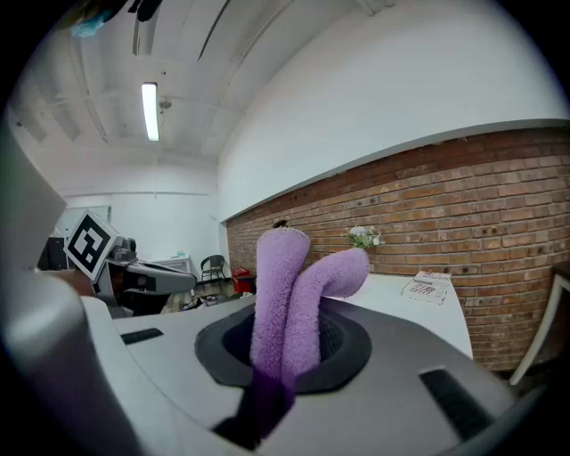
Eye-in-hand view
Is the spot at pixel column 237, row 133 less than 0.8 meters from the camera? Return JSON.

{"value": false}

Is the spot at pixel column 161, row 206 nearer the camera than the spot at pixel column 191, row 190 is? Return JSON.

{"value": true}

How far is it from the spot at pixel column 191, row 190 over to the spot at pixel column 230, row 129 in m? Return JSON.

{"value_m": 1.62}

distance from the spot at pixel column 237, row 133 to the spot at pixel column 215, row 230 in m? Return JSON.

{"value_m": 2.12}

depth of the spot at pixel column 215, row 230
Measure in m. Return JSON.

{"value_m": 2.95}

Compute the norm of the vector from the spot at pixel column 210, row 290 to the spot at pixel column 161, row 206. Measure in m. Return JSON.

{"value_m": 2.10}

